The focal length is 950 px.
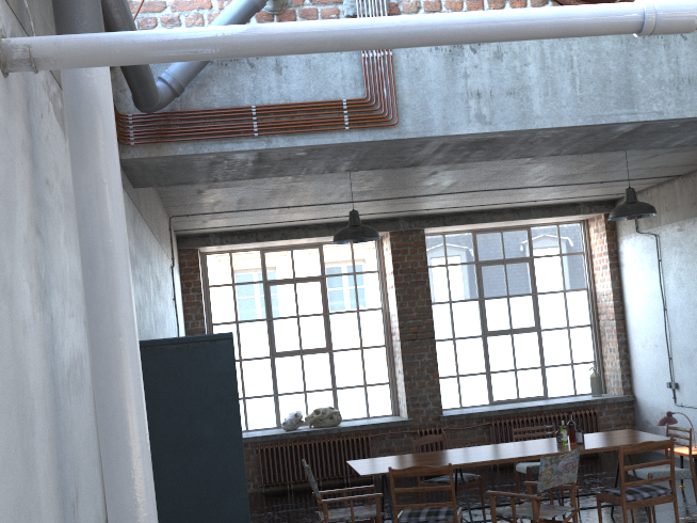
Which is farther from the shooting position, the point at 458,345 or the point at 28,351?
the point at 458,345

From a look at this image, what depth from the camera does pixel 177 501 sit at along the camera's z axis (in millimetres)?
5171

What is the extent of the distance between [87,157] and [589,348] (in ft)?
44.9

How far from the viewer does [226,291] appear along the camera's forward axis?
14.9 meters

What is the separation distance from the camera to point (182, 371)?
524cm

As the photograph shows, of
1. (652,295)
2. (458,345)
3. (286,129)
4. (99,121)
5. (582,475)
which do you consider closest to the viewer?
(99,121)

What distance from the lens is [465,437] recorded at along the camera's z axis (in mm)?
14409

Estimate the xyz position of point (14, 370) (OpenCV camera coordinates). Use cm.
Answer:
(-87, 28, 242)

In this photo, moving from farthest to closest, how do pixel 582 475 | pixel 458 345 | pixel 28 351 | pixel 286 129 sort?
pixel 458 345, pixel 582 475, pixel 286 129, pixel 28 351

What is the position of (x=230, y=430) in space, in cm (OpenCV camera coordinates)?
(-66, 95, 524)

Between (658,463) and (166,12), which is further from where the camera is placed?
(658,463)

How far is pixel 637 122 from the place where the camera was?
6319mm

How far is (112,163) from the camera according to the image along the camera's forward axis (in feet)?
9.55

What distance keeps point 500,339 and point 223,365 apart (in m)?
10.7

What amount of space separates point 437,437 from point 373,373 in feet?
14.5

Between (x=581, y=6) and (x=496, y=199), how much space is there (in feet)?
34.8

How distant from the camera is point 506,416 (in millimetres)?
14518

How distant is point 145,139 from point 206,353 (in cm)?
147

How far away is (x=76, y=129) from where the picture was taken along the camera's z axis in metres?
2.89

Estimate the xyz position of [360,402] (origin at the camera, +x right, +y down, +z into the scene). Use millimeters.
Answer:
(195, 2257, 15025)

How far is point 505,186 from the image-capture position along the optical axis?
40.0ft

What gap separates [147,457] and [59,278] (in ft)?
2.55

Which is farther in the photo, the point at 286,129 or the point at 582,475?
the point at 582,475
